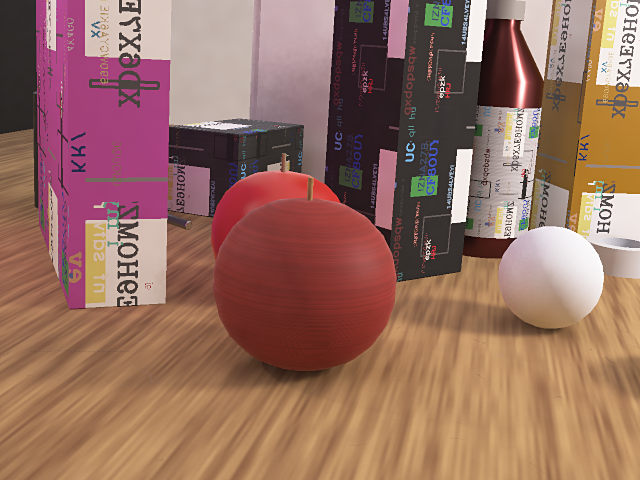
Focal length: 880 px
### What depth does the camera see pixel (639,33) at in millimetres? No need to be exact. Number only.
614

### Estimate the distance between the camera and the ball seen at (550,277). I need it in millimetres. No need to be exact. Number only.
448

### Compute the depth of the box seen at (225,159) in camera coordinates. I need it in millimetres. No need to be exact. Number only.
696

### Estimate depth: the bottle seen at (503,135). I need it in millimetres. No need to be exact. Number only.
609

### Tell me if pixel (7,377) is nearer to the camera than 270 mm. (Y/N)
N

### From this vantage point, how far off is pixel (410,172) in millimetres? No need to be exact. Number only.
537

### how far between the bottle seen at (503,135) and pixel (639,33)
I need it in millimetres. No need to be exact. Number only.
120

